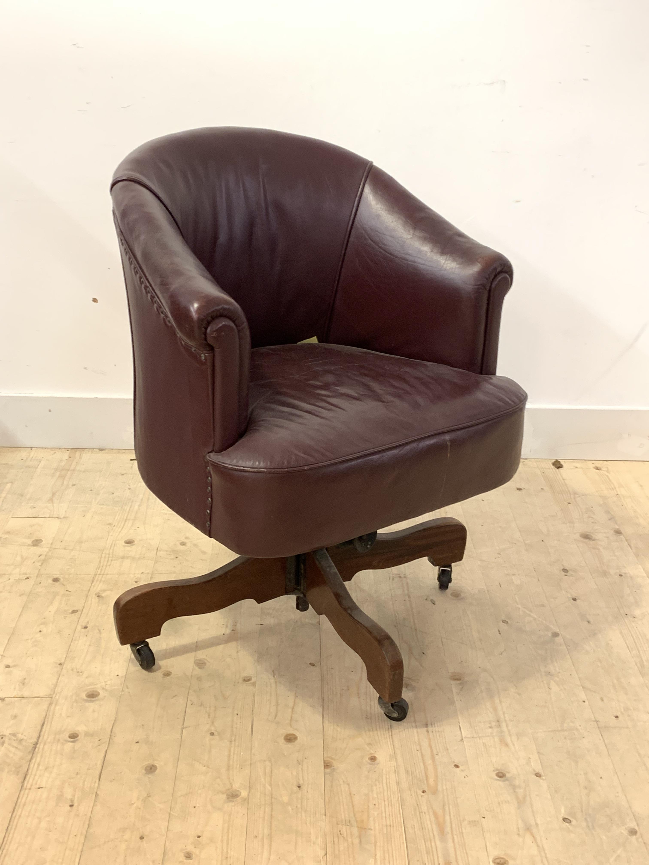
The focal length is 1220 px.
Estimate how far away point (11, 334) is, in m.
2.466
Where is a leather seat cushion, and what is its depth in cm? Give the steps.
Location: (358, 447)
Endpoints: (213, 483), (524, 403)
Span in pixels = sqrt((524 - 213)^2 + (483 - 403)^2) = 321 px
True span ≈ 44.5 cm
Distance from the camera = focal length * true span / span in pixels = 1220 * 44.5 / 321 = 169.1 cm
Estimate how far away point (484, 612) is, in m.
2.016
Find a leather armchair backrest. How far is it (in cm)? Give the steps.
Location: (260, 217)
Endpoints: (176, 134), (332, 302)
Span in pixels = sqrt((332 - 176)^2 + (302 - 134)^2) = 229 px
True span ≈ 37.2 cm
Distance from the camera = focal length * true span / span in pixels = 1220 * 37.2 / 229 = 198.2 cm
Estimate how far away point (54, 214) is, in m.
2.356
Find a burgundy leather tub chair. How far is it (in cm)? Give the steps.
Location: (302, 400)
Endpoints: (259, 132), (388, 716)
Span in pixels = sqrt((388 - 259)^2 + (716 - 132)^2) = 598 px
True span ≈ 89.7 cm
Distance from the camera = focal length * true span / span in pixels = 1220 * 89.7 / 598 = 183.0 cm
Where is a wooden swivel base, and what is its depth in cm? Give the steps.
Location: (308, 590)
Endpoints: (113, 613), (448, 582)
Span in pixels = sqrt((448 - 113)^2 + (613 - 582)^2) = 336 px
True span ≈ 51.5 cm
Distance from the camera = focal length * true span / span in pixels = 1220 * 51.5 / 336 = 187.0 cm
